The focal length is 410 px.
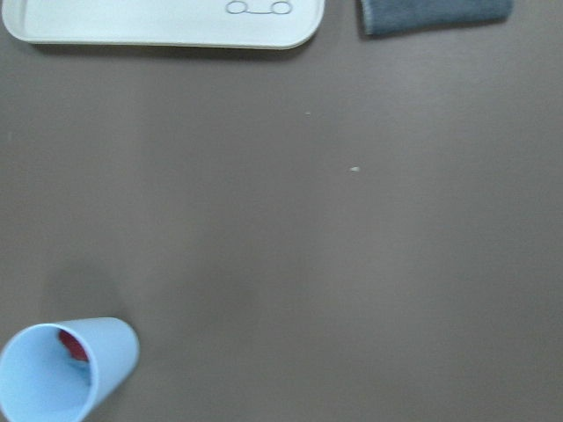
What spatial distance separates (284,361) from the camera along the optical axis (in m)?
0.341

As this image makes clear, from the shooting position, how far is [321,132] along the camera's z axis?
13.80 inches

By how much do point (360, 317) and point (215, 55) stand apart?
26.2cm

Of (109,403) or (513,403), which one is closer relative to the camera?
(513,403)

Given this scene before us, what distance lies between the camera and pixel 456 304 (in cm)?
32.8

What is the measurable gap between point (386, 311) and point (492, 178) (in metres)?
0.139

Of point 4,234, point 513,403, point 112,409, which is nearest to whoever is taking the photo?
point 513,403

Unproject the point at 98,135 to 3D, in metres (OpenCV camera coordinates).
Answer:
(-0.170, -0.068, 0.375)

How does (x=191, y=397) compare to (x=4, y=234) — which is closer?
(x=191, y=397)

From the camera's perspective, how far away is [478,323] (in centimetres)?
32.5

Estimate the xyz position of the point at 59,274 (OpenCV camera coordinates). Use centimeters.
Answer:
(-20.3, 5.9, 37.0)

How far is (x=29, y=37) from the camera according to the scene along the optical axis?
1.262 feet

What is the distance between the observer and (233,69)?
36.3 centimetres

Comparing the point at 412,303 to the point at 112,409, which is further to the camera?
the point at 112,409

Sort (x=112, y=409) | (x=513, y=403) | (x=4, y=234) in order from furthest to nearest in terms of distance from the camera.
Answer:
(x=4, y=234)
(x=112, y=409)
(x=513, y=403)

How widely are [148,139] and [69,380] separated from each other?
0.217 meters

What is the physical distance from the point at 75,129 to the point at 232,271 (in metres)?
0.198

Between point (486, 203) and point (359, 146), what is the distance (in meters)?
0.112

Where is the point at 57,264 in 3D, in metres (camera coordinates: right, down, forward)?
(-0.205, 0.050, 0.371)

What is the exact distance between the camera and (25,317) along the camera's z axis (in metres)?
0.371

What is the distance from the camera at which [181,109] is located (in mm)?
367

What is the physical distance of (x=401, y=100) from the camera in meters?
0.344

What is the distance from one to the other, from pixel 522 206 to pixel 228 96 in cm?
26.4
